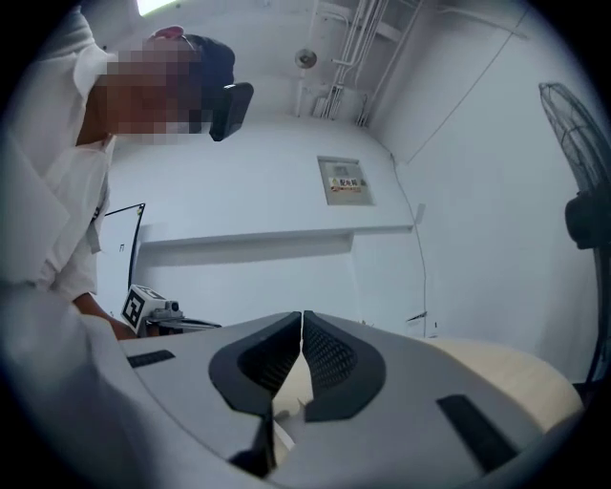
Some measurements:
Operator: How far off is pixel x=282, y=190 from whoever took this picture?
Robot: 108.2 centimetres
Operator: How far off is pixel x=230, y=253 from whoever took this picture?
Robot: 102.0 centimetres
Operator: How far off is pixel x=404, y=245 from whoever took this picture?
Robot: 118.1 centimetres
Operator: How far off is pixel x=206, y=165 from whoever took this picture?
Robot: 106.3 centimetres
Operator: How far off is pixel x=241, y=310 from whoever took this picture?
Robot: 90.8 centimetres
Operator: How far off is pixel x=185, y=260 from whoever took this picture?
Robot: 93.8 centimetres
